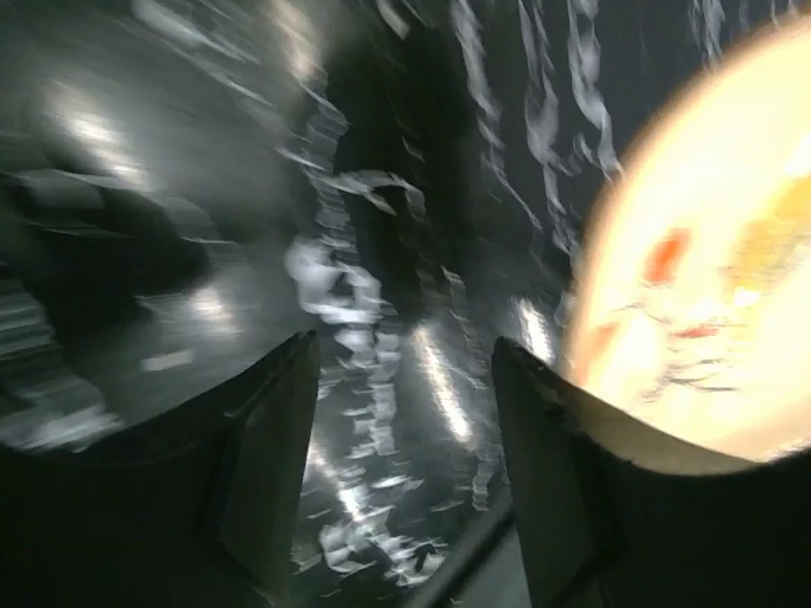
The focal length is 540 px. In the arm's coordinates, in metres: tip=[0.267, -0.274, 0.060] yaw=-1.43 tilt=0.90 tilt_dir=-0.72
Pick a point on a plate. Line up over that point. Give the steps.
Plate: pixel (731, 303)
Going straight down, the gripper lands at: (293, 295)
Offset right in the picture ≈ 0.110 m
Offset up in the picture ≈ 0.000 m
Picture right, in the arm's axes = (cos(yaw), sin(yaw)) = (cos(-1.43), sin(-1.43)) = (0.140, -0.990)
Picture up, in the arm's axes = (-sin(yaw), cos(yaw)) = (0.990, 0.140)
Move = offset right · picture right + offset up · picture up = 0.110 · (0.140, -0.990) + 0.000 · (0.990, 0.140) = (0.015, -0.109) m
Target = tip + move = (0.267, -0.274) + (0.015, -0.109) = (0.282, -0.383) m
Length of the move = √(0.015² + (-0.109)²) = 0.110 m
Lined up before moving (within 0.02 m)? 0.110 ≥ 0.02, so no
